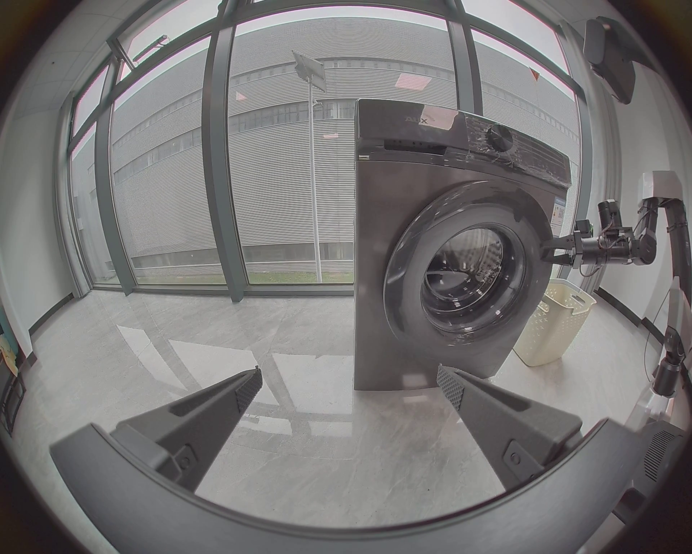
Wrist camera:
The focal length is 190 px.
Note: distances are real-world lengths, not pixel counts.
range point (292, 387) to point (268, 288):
77.9 centimeters
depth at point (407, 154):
29.1 centimeters
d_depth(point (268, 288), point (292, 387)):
61.5 centimeters
